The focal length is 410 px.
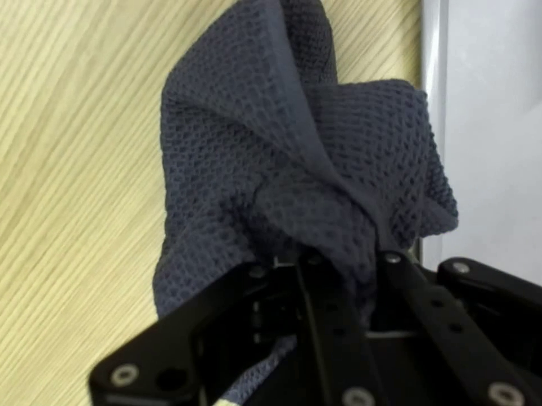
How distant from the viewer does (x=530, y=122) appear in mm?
278

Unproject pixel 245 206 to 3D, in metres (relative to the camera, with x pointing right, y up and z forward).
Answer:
(-0.009, -0.001, 0.140)

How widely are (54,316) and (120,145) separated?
0.486 ft

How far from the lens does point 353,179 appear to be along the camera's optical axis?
13.3 cm

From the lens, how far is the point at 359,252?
121 mm

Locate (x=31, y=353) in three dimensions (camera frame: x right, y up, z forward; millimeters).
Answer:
(-191, -120, 322)

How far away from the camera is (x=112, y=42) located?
24.8 centimetres

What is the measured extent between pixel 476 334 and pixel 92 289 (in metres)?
0.280

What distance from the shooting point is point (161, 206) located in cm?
28.3

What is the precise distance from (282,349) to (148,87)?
0.192 meters

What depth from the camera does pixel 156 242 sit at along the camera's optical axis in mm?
293

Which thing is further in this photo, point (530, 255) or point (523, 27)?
point (530, 255)

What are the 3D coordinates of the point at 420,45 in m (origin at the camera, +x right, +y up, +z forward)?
(0.090, 0.096, 0.255)

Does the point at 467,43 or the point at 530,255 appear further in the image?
the point at 530,255

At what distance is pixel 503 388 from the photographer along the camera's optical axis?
0.074 metres

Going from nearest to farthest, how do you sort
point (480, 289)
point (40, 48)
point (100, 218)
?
point (480, 289) → point (40, 48) → point (100, 218)

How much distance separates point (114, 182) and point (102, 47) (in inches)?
3.41

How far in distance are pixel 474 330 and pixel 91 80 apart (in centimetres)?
24.9

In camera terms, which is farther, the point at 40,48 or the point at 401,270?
the point at 40,48

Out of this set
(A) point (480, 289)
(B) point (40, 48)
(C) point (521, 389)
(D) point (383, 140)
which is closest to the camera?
(C) point (521, 389)

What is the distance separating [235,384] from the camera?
0.376 ft

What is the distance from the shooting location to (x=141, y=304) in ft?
1.019

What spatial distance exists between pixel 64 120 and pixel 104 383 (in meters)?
0.226
